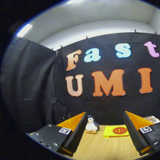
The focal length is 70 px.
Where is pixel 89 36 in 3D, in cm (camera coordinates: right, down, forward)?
(9.7, -86.9, 107.4)

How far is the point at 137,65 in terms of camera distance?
1.888 feet

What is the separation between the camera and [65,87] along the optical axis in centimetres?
111.2

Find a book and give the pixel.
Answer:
(115, 131)

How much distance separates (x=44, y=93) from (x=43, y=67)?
50.7 cm

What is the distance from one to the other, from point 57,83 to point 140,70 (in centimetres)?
121.9

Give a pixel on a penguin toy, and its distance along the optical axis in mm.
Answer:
(91,126), 514 mm

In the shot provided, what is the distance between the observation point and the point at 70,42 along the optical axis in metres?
1.308

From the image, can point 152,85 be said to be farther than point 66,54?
No

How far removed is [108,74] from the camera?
752 mm

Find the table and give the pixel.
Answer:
[98,146]

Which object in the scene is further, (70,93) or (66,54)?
(66,54)

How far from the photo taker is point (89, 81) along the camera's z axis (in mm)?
880

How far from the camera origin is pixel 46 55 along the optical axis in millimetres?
1309

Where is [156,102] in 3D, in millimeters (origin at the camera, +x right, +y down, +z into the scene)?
(757, 271, 401)

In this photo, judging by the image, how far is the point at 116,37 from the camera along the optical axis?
762 mm

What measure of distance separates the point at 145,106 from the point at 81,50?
1222 millimetres

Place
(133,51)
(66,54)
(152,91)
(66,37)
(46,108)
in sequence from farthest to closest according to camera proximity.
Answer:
1. (66,37)
2. (66,54)
3. (46,108)
4. (133,51)
5. (152,91)

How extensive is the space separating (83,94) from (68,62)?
0.611m

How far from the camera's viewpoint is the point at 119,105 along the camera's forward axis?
64.4 centimetres
